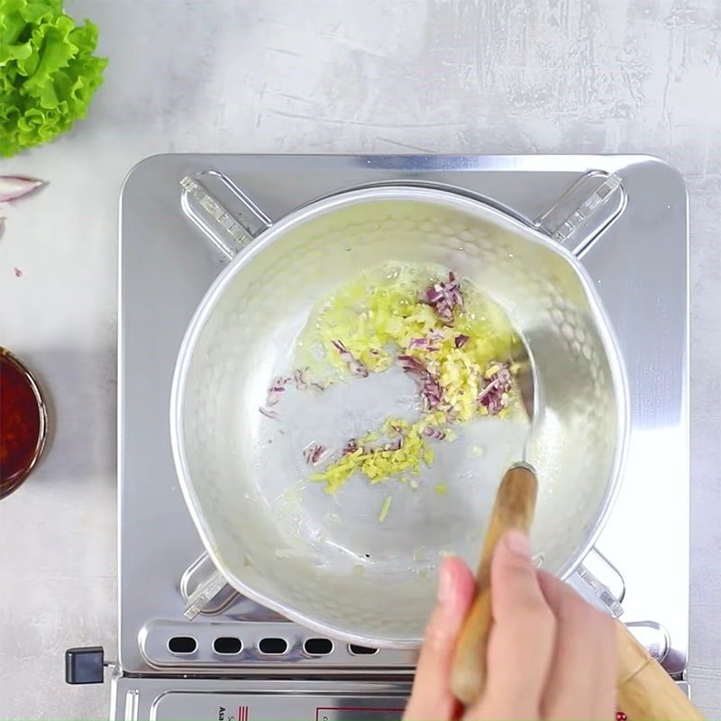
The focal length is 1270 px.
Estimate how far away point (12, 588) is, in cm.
64.7
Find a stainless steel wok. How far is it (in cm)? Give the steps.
Position in the image: (419, 524)
Endpoints: (192, 514), (596, 301)
Size in the image = √((596 - 192)² + (514 - 301)²) = 457 px
True size ≈ 21.9 cm
Distance from the camera = focal length · true size / size in the image = 1270 · 21.9 / 457 = 60.9 cm
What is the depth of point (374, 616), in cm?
58.6
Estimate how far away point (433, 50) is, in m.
0.650
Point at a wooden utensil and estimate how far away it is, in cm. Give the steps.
Position in the image: (479, 611)
Endpoints: (460, 699), (523, 465)
Size in the image = √((523 - 460)² + (699 - 465)²) = 242 px
True size ≈ 8.8 cm
Distance from the camera = focal length · true size / size in the image = 1270 · 8.8 / 242 = 46.2 cm
